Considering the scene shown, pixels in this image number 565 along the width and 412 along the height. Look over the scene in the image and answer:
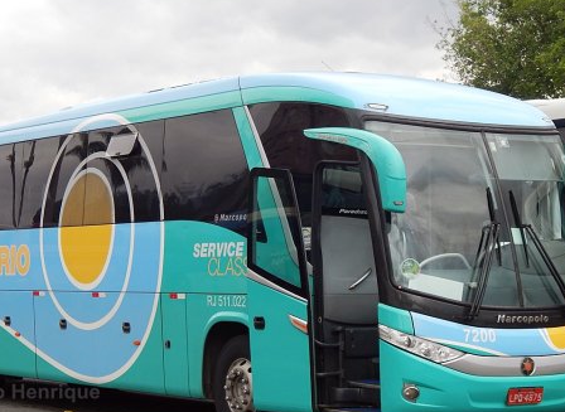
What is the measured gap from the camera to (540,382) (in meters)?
11.2

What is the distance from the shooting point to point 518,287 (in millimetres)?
11385

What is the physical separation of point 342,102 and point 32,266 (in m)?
6.58

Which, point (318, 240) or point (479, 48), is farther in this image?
point (479, 48)

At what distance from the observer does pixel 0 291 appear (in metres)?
17.5

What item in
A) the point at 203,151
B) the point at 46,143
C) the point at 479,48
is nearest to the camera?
the point at 203,151

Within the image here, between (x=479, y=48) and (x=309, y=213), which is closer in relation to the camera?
(x=309, y=213)

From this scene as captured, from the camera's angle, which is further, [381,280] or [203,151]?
[203,151]

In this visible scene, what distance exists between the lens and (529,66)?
46.4 meters

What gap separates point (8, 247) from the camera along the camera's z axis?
17.4 meters

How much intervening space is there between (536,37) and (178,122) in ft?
115

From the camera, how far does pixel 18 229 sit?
17.1 metres

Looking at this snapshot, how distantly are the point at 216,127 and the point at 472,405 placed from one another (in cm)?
414

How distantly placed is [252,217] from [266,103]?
1.12m

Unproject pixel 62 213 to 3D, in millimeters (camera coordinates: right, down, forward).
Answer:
(-2760, 95, 16192)

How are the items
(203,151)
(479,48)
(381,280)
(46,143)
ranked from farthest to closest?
1. (479,48)
2. (46,143)
3. (203,151)
4. (381,280)

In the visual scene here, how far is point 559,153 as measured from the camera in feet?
40.9

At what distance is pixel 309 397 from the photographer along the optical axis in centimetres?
1165

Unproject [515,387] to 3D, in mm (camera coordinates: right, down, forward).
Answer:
(1986, 1550, 11093)

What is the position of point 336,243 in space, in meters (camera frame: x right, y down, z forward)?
(0.49, 0.34, 11.79)

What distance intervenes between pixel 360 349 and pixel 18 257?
691 cm

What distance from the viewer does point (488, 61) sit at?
48252mm

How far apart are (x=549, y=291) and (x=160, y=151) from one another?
4823 millimetres
